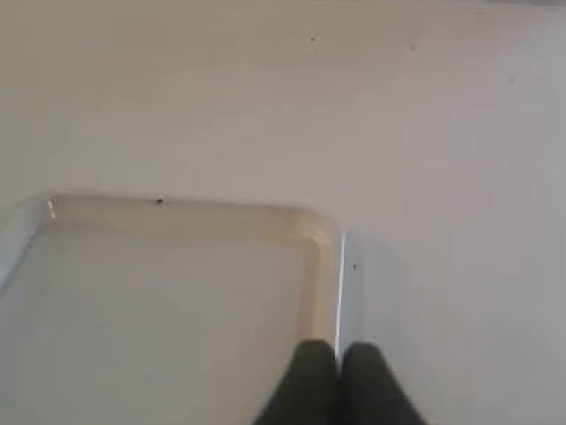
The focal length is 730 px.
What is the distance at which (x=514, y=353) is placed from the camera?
33.8 cm

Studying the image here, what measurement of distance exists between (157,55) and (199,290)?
30.0 centimetres

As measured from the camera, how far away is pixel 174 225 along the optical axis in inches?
16.39

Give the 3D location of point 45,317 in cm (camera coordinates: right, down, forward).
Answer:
(-11.4, 5.1, 36.3)

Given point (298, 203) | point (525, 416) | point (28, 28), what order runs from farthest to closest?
point (28, 28), point (298, 203), point (525, 416)

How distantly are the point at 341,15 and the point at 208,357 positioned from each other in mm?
447

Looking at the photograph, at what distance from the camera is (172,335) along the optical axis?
0.35m

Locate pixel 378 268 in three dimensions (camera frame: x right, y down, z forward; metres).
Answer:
(0.051, 0.030, 0.389)

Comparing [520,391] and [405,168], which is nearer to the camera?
[520,391]

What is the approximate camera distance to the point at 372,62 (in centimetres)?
60.7

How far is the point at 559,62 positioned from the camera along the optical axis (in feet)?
1.99

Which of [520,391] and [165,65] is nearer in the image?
[520,391]

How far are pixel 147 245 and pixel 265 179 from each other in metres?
0.09

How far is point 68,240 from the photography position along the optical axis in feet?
1.35

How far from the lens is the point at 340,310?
34.9 cm

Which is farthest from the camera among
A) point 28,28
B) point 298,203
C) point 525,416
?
point 28,28

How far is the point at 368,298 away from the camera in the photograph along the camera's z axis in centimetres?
37.0

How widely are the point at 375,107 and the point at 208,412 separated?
0.974ft

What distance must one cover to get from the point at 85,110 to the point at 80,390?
0.866 ft

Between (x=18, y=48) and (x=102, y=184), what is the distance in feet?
0.77

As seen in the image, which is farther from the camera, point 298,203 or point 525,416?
point 298,203

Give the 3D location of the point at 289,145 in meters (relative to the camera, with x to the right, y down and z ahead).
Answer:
(0.005, -0.045, 0.494)

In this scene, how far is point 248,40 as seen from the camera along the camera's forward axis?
2.112 ft
